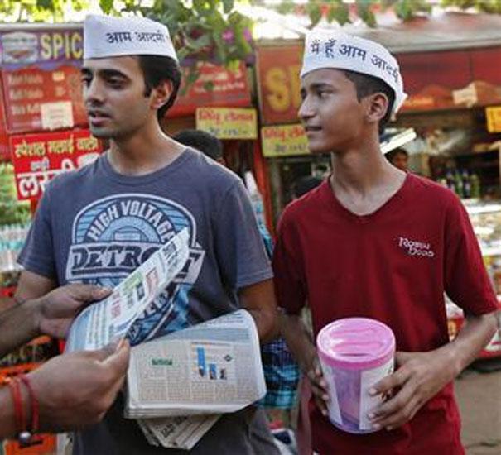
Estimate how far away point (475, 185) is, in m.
7.453
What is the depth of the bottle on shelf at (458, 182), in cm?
741.0
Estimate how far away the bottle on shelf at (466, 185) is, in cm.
744.5
